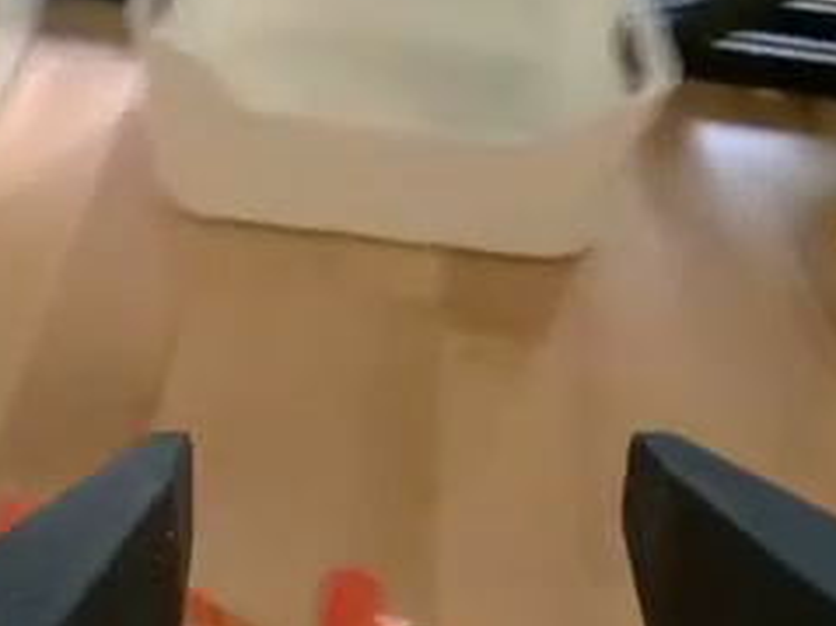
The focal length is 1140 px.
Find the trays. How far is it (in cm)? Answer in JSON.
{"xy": [397, 57], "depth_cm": 52.7}
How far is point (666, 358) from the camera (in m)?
0.42
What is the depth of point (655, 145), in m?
0.52
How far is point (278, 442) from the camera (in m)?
0.37
